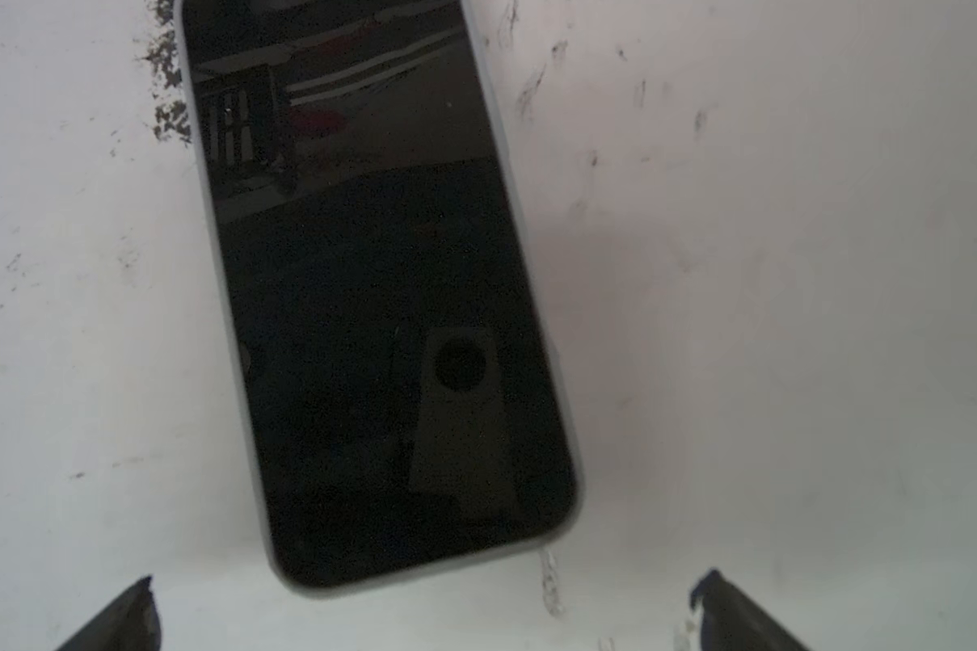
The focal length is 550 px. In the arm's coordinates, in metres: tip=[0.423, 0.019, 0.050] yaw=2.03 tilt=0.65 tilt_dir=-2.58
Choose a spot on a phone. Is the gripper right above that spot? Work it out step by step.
Phone: at (393, 363)
Spot straight below the gripper: (442, 567)
Offset right in the picture ≈ -0.011 m
Offset up in the picture ≈ 0.042 m
Picture right, in the arm's axes = (cos(yaw), sin(yaw)) = (cos(2.03), sin(2.03)) = (-0.443, 0.896)
Picture up, in the arm's axes = (-sin(yaw), cos(yaw)) = (-0.896, -0.443)
Move = offset right × picture right + offset up × picture up = -0.011 × (-0.443, 0.896) + 0.042 × (-0.896, -0.443) = (-0.033, -0.028) m
New position = tip + move = (0.423, 0.019) + (-0.033, -0.028) = (0.390, -0.009) m
Distance to move = √((-0.033)² + (-0.028)²) = 0.043 m
Lined up (within 0.02 m)? 0.043 ≥ 0.02, so no
